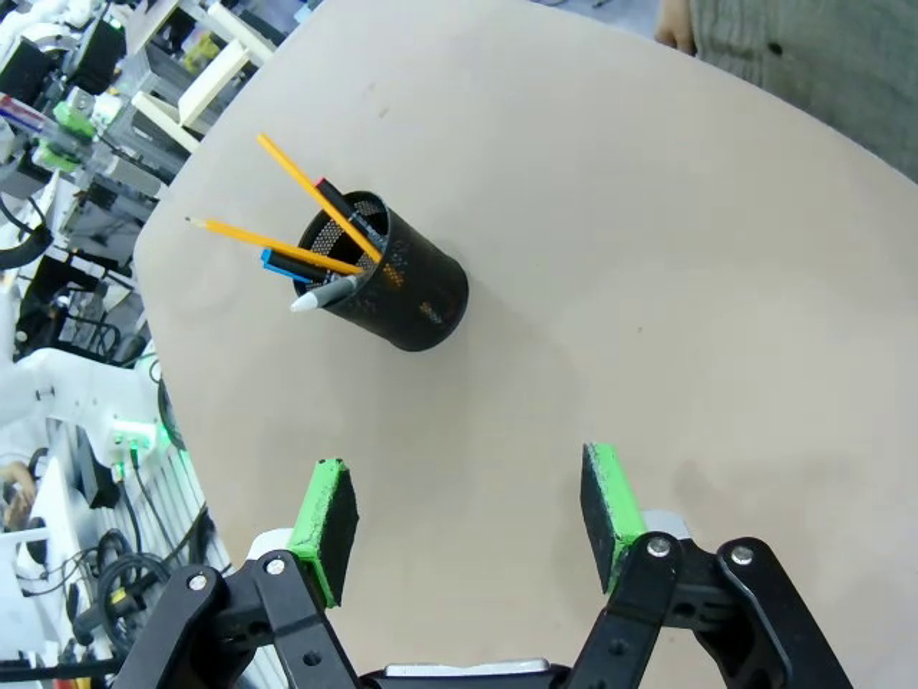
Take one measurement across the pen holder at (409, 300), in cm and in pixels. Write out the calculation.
True span ≈ 12.5 cm
Edges: (312, 221), (449, 333)
Span in the image = √((449 − 312)² + (333 − 221)²) = 177 px
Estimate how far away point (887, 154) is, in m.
0.326
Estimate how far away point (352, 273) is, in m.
0.348
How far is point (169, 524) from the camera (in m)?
0.703
